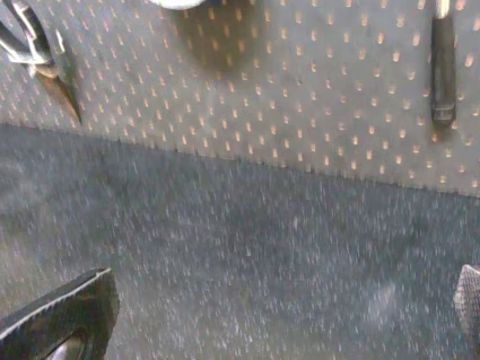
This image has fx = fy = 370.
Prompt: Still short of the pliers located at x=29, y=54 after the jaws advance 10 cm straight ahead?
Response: Yes

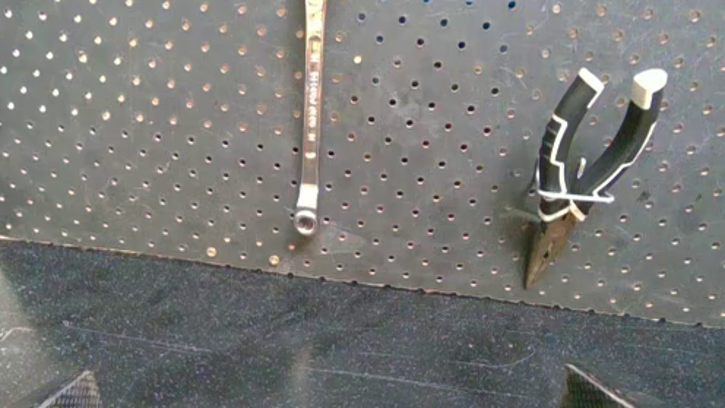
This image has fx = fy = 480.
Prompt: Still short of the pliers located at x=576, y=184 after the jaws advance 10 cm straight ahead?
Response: Yes

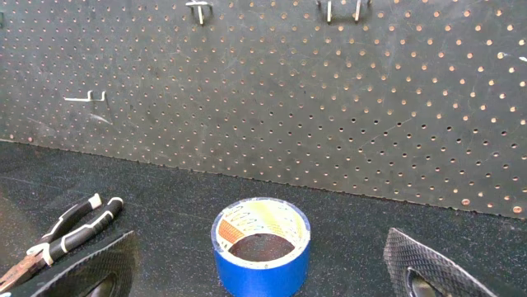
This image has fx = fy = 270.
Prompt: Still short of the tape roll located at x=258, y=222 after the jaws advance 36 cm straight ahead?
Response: No

